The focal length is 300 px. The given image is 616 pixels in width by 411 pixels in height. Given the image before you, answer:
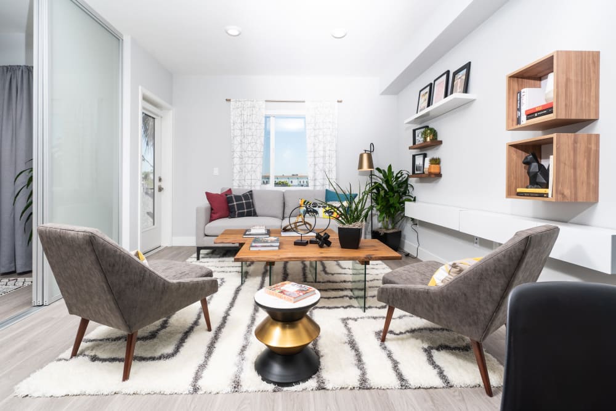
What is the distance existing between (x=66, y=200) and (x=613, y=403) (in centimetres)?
327

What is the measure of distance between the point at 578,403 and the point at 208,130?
4.82 m

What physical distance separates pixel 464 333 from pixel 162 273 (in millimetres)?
1679

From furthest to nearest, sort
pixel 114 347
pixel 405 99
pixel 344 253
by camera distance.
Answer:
pixel 405 99 > pixel 344 253 > pixel 114 347

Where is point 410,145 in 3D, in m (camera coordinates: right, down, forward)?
(1.45, -0.85, 4.26)

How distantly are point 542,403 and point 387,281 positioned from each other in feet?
4.20

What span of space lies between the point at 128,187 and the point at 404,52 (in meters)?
3.58

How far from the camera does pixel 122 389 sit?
52.8 inches

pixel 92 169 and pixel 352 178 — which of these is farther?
pixel 352 178

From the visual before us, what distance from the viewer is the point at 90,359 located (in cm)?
155

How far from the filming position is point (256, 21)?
311 cm

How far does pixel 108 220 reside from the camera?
3.12 metres

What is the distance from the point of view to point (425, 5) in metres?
2.77

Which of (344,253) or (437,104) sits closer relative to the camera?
(344,253)

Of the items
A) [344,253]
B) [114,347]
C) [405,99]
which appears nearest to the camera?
[114,347]

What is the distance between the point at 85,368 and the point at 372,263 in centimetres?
266

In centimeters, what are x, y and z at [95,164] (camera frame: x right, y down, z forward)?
(-204, -40, 290)

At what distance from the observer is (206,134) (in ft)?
15.3

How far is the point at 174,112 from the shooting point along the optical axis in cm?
461

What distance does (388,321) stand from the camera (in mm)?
1722

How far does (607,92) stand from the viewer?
62.9 inches

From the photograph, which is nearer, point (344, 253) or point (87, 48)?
point (344, 253)

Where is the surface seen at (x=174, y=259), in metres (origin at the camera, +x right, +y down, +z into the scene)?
(-1.66, 0.66, 3.74)
